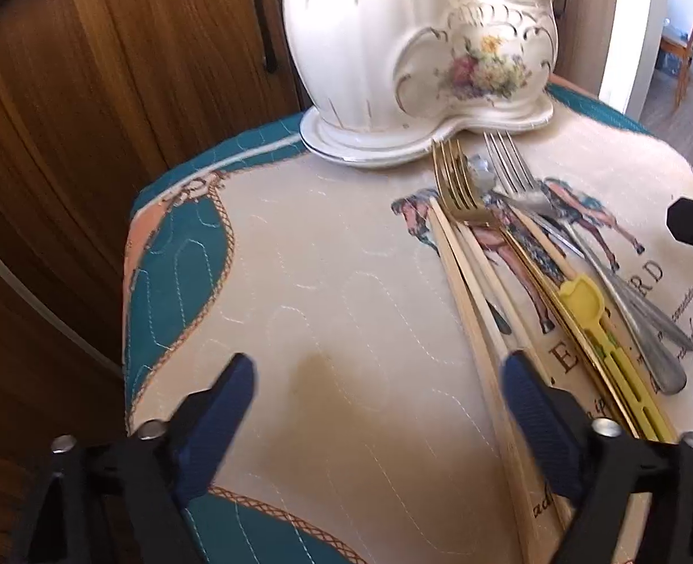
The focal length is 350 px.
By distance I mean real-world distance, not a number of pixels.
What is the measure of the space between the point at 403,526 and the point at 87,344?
56.5 cm

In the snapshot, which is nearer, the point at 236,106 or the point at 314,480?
the point at 314,480

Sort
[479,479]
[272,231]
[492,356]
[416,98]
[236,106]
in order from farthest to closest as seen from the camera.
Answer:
[236,106] > [272,231] > [416,98] > [492,356] > [479,479]

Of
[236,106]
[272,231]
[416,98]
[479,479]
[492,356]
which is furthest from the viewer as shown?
[236,106]

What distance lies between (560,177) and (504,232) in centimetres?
7.4

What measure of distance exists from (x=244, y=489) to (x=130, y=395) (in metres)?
0.07

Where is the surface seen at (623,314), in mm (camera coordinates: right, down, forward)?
(130, 17, 127)

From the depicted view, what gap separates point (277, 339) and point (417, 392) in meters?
0.06

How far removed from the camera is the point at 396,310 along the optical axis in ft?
0.49

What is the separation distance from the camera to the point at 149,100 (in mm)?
303

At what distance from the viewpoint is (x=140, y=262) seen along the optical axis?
18.8 cm

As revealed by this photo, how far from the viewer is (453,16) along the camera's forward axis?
0.13 m

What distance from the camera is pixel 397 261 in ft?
0.54

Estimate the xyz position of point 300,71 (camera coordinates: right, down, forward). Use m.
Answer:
(-0.027, -0.114, 0.165)

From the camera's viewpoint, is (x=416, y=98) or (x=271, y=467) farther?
(x=416, y=98)

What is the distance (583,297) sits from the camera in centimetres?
13.1

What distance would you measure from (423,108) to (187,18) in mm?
295

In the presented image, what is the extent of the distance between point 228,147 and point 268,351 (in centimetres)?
17.2

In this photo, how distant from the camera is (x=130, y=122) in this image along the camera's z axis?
0.31m

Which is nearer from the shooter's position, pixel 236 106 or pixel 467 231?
pixel 467 231

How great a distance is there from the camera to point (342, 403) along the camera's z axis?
0.13 metres

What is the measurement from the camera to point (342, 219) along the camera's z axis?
18.6 cm

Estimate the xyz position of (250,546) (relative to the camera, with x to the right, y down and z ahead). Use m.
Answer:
(-0.037, 0.096, 0.097)
